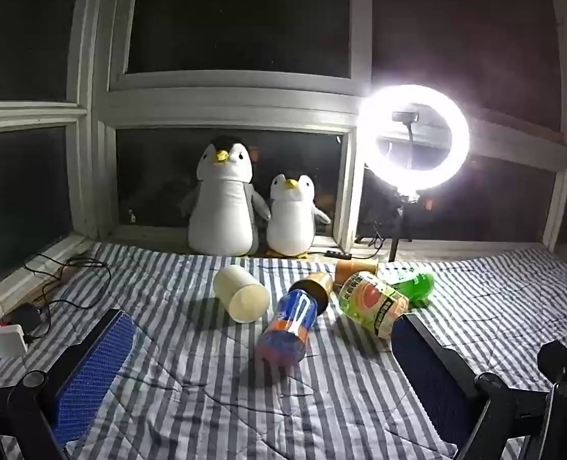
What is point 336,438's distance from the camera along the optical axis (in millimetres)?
296

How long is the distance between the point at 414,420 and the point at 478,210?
81.5 centimetres

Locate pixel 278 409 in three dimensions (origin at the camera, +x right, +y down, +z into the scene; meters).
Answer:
(-0.003, 0.218, 0.337)

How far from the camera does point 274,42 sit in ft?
2.273

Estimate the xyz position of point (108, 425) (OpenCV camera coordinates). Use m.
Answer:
(-0.196, 0.229, 0.268)

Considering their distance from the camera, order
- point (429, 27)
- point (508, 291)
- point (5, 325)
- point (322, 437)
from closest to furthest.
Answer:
point (322, 437)
point (5, 325)
point (508, 291)
point (429, 27)

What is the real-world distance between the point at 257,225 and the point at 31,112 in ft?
1.982

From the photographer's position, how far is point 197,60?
698 mm

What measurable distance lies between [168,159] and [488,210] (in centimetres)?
102.6

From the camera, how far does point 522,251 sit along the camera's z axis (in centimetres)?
75.3

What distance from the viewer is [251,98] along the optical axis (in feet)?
2.329

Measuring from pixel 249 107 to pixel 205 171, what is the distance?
0.622 feet

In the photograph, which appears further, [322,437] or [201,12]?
[201,12]

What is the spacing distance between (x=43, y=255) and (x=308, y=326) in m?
0.617

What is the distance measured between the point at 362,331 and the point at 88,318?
46.9 centimetres

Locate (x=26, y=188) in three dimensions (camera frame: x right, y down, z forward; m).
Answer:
(-0.581, -0.090, 0.533)

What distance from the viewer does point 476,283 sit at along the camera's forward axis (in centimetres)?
66.4

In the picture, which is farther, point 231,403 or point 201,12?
point 201,12

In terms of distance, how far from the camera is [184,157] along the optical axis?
2.656 feet

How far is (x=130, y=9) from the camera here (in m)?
0.614

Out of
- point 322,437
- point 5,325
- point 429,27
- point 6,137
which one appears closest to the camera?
point 322,437

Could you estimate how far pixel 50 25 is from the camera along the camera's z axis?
477mm

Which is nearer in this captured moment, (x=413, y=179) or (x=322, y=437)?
(x=322, y=437)
